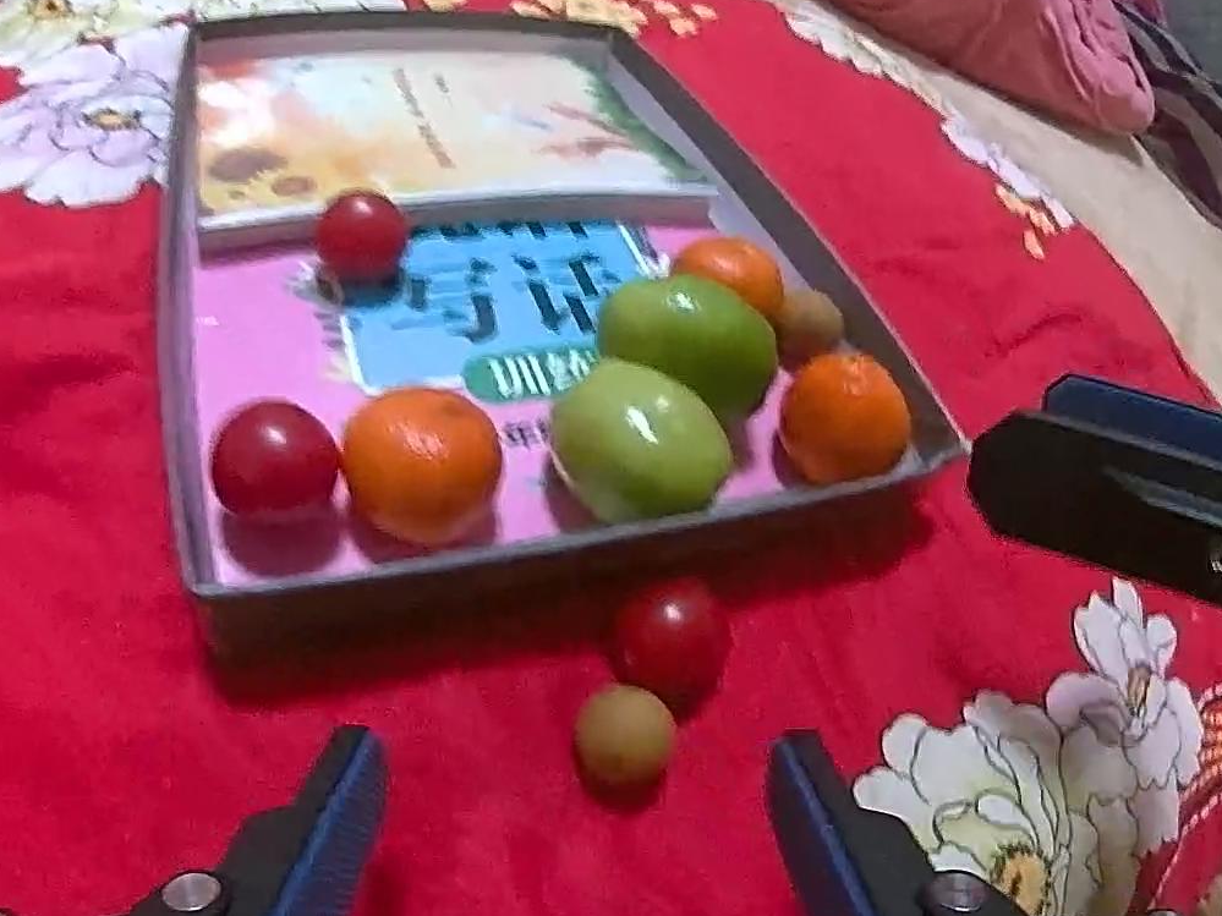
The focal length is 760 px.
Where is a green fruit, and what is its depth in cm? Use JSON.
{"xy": [636, 445], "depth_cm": 17.7}
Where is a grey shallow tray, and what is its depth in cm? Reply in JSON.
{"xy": [248, 616], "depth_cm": 14.4}
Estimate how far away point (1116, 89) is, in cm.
59.2
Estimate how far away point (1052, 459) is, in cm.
9.4
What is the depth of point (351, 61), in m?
0.289
